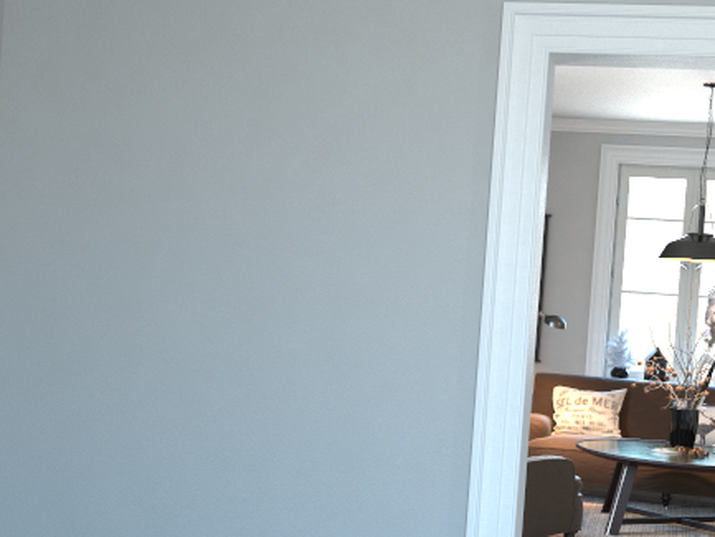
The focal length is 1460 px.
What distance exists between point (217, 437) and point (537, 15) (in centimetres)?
152

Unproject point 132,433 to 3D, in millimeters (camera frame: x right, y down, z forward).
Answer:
(-672, 494, 4351)

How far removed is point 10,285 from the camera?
4.44 m

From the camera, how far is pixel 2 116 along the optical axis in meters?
4.46

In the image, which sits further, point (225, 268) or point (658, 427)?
point (658, 427)

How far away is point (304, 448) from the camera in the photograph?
424 centimetres

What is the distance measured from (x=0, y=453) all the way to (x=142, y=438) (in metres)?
0.47

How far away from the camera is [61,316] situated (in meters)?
4.40

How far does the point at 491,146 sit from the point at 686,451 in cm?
524

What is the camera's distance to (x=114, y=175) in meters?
4.38

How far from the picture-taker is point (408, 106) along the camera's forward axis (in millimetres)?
4199

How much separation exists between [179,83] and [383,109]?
0.63 m

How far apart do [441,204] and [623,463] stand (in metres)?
5.63

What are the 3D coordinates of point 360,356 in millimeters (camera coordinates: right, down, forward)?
(9, 252, 4211)

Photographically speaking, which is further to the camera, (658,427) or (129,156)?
(658,427)

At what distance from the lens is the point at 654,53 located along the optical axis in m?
4.04

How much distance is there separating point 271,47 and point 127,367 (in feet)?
3.41

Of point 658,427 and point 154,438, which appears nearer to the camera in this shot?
point 154,438

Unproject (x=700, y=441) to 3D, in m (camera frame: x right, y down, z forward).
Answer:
(2.38, 1.20, 10.20)

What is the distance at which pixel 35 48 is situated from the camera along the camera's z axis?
14.6 ft

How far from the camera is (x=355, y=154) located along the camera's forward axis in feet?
13.9
